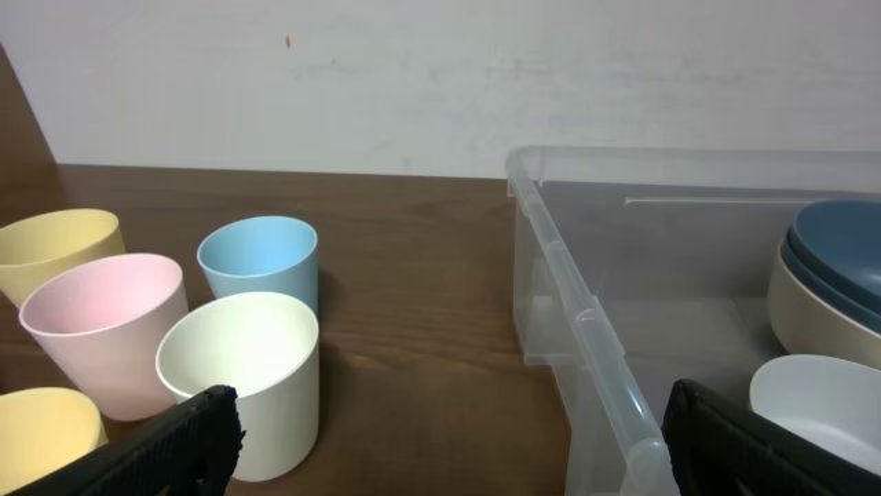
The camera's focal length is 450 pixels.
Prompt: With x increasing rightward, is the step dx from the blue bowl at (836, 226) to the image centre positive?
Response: No

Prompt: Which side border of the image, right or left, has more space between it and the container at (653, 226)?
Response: Left

